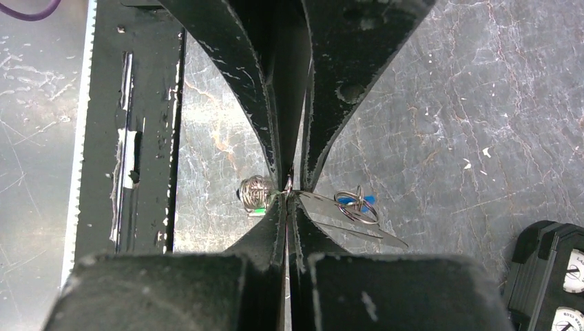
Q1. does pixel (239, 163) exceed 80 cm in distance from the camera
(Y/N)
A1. N

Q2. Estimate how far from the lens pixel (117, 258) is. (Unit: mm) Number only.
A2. 34

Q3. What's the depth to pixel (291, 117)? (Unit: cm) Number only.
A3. 13.2

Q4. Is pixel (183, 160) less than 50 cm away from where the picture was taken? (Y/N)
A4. Y

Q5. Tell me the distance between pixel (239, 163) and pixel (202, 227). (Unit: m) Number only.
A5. 0.086

